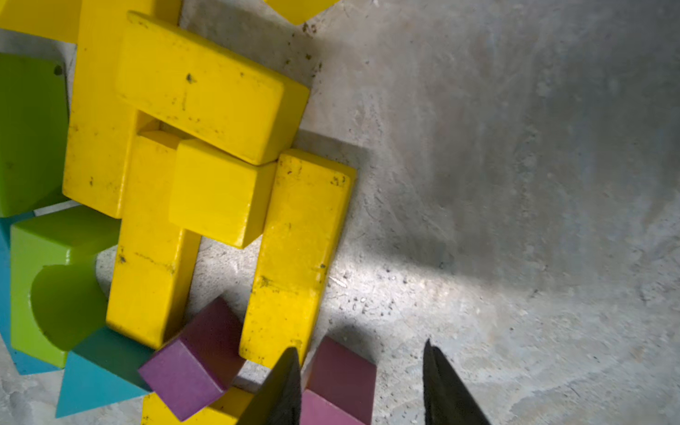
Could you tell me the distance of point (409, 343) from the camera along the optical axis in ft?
0.492

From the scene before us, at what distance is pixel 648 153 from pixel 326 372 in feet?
0.500

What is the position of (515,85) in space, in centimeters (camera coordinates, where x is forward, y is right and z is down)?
(11.4, 6.8, -4.6)

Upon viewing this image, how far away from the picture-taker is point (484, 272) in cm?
13.5

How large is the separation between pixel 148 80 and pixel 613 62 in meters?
0.168

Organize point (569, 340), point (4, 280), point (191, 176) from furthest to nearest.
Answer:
point (4, 280), point (569, 340), point (191, 176)

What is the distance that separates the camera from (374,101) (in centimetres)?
12.3

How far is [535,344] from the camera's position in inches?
5.51

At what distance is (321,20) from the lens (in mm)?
118

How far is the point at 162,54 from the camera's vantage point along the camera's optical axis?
10.5 cm

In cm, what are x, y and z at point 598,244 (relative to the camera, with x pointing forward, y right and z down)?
(12.4, 10.7, 1.2)

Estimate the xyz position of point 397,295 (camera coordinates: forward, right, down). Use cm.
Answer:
(14.5, 2.7, 3.5)

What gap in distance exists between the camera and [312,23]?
119mm

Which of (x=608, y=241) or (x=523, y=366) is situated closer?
(x=608, y=241)

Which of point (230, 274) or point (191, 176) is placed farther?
point (230, 274)

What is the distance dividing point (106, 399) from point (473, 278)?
170mm

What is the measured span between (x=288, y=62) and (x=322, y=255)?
0.246 ft

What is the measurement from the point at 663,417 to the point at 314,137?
0.638 ft

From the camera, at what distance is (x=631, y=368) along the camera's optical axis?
13.6cm

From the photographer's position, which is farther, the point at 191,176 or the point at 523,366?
the point at 523,366

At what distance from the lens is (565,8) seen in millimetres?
104

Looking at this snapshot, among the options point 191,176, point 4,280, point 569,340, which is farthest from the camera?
point 4,280

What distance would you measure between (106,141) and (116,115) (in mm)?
12
